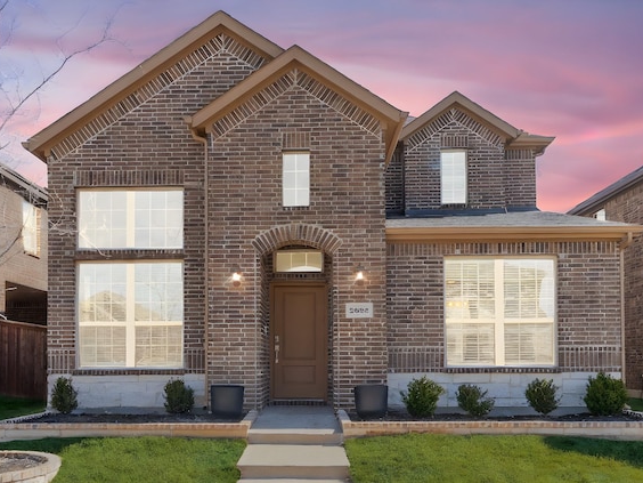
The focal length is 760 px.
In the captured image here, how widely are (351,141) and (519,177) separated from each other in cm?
651

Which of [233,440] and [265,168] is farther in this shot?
[265,168]

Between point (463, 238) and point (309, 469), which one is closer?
point (309, 469)

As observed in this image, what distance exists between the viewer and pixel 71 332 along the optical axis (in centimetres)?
1487

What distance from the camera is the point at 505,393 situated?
1484cm

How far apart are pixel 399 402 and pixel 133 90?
26.6 feet

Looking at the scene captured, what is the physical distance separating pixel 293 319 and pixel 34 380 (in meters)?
8.34

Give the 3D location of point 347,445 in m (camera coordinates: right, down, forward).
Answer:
(0.39, 3.09, 11.55)

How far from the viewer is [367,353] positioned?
46.4 ft

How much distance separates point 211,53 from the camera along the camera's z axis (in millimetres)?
15581

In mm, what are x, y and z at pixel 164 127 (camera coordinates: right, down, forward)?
(-3142, -2286, 15311)

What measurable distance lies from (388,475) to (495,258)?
244 inches

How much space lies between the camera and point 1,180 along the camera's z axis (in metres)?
22.0

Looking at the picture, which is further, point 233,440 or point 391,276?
point 391,276

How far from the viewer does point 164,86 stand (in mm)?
15460

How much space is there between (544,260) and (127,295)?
27.2 ft

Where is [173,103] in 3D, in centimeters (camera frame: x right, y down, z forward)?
(-298, -279, 1542)

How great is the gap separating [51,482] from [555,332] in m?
9.65

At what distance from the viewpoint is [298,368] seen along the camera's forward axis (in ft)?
52.0

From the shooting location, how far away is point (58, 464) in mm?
10031

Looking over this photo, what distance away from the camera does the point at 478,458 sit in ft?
36.1
